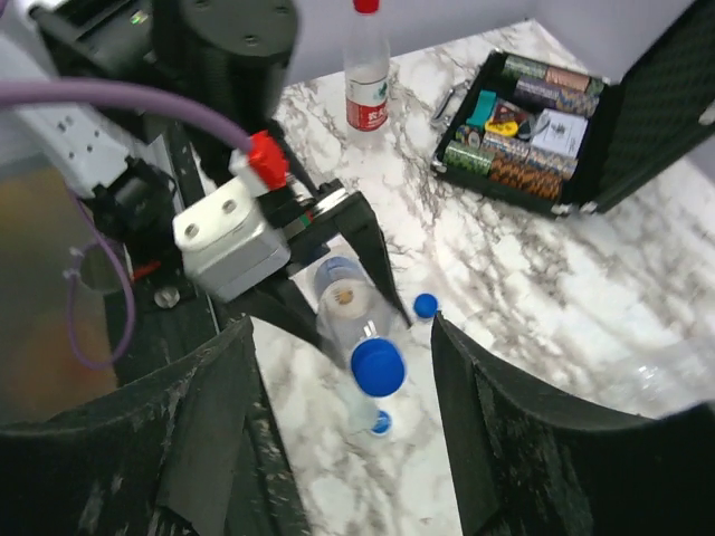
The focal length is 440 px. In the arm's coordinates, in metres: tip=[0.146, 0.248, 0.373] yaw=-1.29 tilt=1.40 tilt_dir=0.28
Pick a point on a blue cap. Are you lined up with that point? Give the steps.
Blue cap: at (375, 362)
Spot straight below the gripper: (362, 464)
Gap right in the picture ≈ 0.013 m
Gap up in the picture ≈ 0.021 m
Picture right, in the arm's axes = (cos(yaw), sin(yaw)) = (cos(-1.29), sin(-1.29)) = (0.277, -0.961)
Picture up, in the arm's axes = (-sin(yaw), cos(yaw)) = (0.961, 0.277)
Move = gap right × picture right + gap up × picture up = 0.013 × (0.277, -0.961) + 0.021 × (0.961, 0.277) = (0.024, -0.007) m
New position = tip + move = (0.146, 0.248) + (0.024, -0.007) = (0.170, 0.241) m
Length of the move = √(0.024² + (-0.007)²) = 0.025 m
Lined up (within 0.02 m)? 0.025 ≥ 0.02, so no
